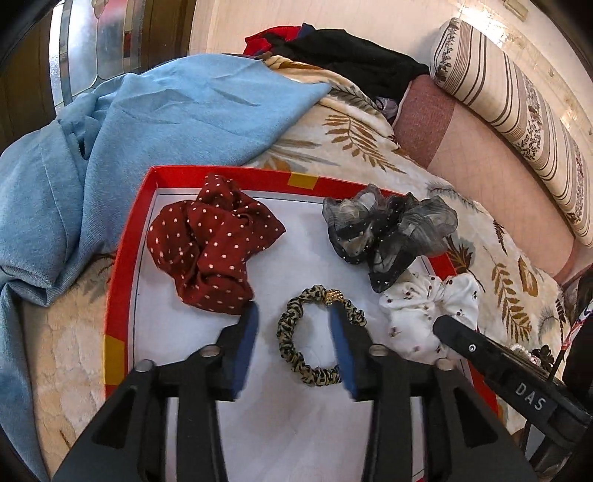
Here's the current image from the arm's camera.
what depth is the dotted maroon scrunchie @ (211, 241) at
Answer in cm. Depth: 11.1 centimeters.
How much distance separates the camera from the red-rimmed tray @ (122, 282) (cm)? Estimated at 10.1 centimeters.
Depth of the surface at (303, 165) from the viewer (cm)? About 24.3 centimeters from the camera.
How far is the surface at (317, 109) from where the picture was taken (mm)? That's 344 millimeters.
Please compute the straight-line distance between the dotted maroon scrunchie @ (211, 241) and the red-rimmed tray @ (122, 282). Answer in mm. I'd say 60 millimeters.
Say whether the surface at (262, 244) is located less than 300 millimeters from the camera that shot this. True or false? True.
